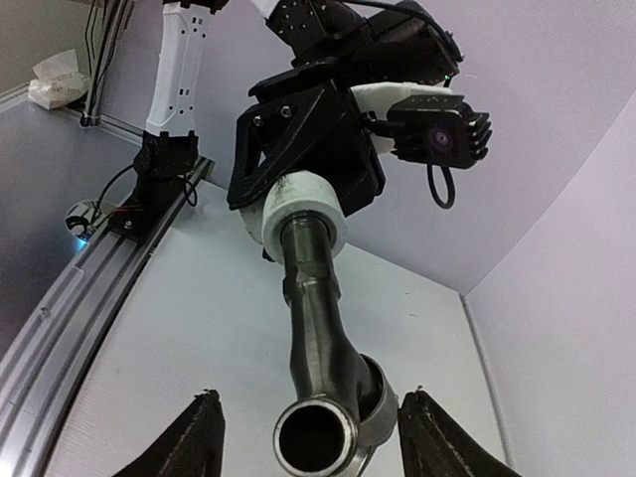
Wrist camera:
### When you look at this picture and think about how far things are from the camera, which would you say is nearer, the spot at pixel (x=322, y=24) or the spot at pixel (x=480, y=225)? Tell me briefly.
It looks like the spot at pixel (x=322, y=24) is nearer.

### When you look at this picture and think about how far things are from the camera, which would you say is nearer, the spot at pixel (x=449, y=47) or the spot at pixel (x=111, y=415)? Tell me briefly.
It looks like the spot at pixel (x=449, y=47) is nearer.

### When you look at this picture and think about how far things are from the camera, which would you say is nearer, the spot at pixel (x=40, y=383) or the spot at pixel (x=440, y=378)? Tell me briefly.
It looks like the spot at pixel (x=40, y=383) is nearer.

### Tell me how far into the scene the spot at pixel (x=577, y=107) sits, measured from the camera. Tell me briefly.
The camera is 0.569m from the spot at pixel (x=577, y=107).

